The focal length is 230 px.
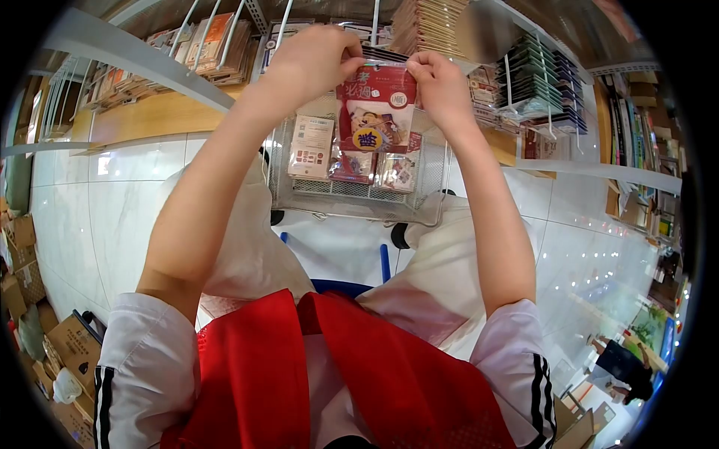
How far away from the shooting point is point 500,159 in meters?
0.60

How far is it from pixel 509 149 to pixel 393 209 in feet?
1.50

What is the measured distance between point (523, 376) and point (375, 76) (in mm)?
359

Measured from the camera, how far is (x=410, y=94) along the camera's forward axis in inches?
9.60

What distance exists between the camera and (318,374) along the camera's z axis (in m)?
0.18

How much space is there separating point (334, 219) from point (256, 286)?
450mm

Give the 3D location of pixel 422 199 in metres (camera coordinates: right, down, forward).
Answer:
(0.199, -0.063, 0.575)

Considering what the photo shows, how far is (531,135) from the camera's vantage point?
0.56 m

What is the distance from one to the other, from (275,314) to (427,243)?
31.0 cm

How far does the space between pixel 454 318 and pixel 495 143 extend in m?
0.57

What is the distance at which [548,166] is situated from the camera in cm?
52.0

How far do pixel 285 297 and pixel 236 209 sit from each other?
13.6 cm

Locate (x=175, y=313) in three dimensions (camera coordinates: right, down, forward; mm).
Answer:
(-145, 76, 145)

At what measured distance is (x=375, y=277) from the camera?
76.9cm

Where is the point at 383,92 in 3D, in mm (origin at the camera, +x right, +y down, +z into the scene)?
(46, -163, 248)

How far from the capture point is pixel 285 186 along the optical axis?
1.831ft

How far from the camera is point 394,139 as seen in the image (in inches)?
11.80

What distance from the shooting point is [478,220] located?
0.23 m
